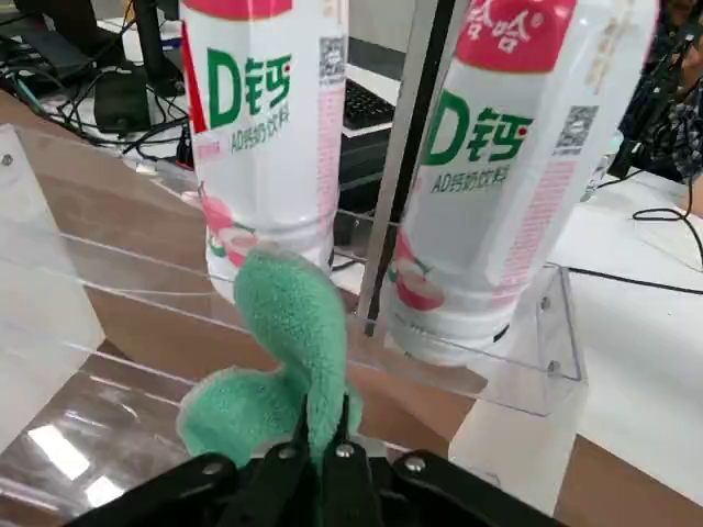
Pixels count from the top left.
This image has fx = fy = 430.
How far does the camera sit from pixel [144, 223], in centimetres? No need to be exact. Write numbers in words.
Answer: twenty-eight centimetres
Would you say the green cloth at [280, 379] sits under 7 centimetres away from the camera?
Answer: no
Which one is deeper in the image, pixel [371, 435] or pixel [472, 344]?
Answer: pixel [371, 435]
Looking at this photo, is pixel [444, 440] or pixel [482, 370] farther from where the picture was taken?
Answer: pixel [444, 440]
What distance is pixel [421, 361] from the camera at, in centimetres? No need to be exact. Write numbers in words.
Answer: twenty centimetres
